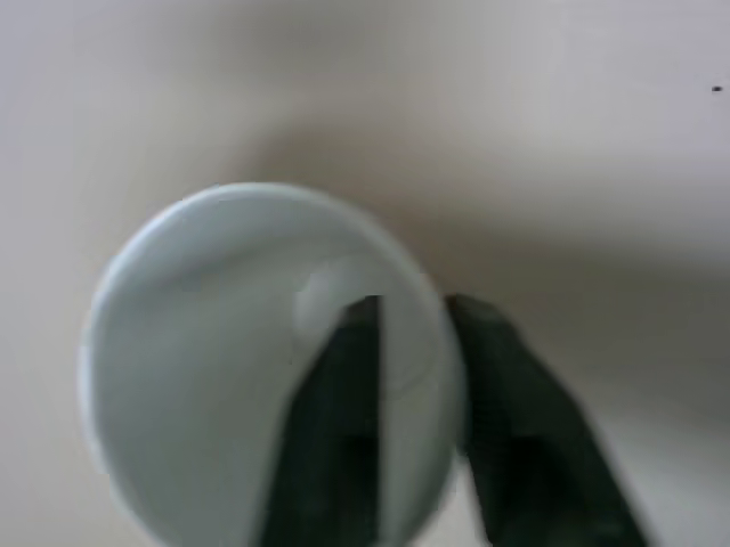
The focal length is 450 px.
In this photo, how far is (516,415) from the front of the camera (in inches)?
2.50

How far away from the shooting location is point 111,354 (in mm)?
90

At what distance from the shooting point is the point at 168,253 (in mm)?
91

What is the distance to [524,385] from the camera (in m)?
0.066

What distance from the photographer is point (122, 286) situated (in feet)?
0.292

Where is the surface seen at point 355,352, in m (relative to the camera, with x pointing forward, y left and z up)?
(0.072, 0.002, -0.012)

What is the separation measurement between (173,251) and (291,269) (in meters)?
0.047

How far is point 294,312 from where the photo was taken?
0.145 m

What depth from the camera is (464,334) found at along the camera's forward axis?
7.7cm

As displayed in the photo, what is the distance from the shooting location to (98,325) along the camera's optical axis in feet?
0.291

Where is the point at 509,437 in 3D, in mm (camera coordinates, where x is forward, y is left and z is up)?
(63, -20, -23)

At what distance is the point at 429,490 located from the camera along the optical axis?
7.6 centimetres

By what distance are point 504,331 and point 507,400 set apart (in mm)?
14

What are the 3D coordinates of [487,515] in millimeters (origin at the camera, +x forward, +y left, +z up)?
(71, -20, -39)
